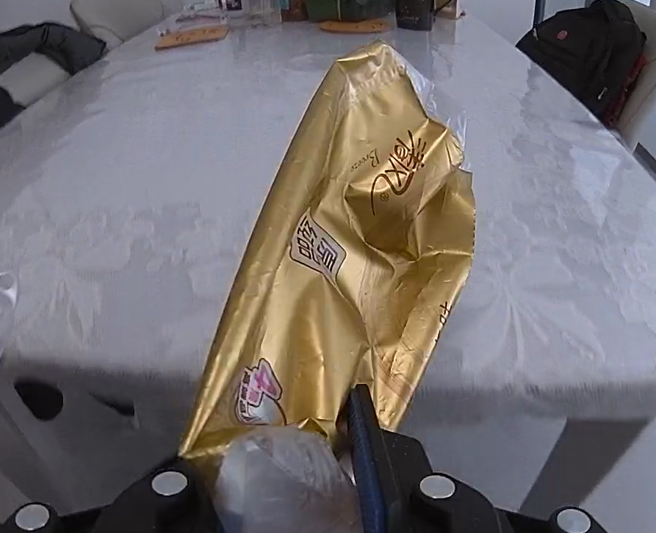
Input: Estimate the camera's range to the gold foil packet at <356, 251>. Report lengths in mm. Digits only.
Output: 131
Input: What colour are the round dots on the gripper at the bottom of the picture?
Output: White
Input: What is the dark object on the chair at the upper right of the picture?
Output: A backpack
Input: How much more distant than the spot at <441, 298> is the backpack at <599, 53> (mm)? Digits only.
Output: 657
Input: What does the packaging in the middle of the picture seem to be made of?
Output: It seems to be made of thin, shiny foil or plastic film.
Input: Say the depth of the spot at <112, 210>. Report lengths in mm. Digits only.
Output: 318
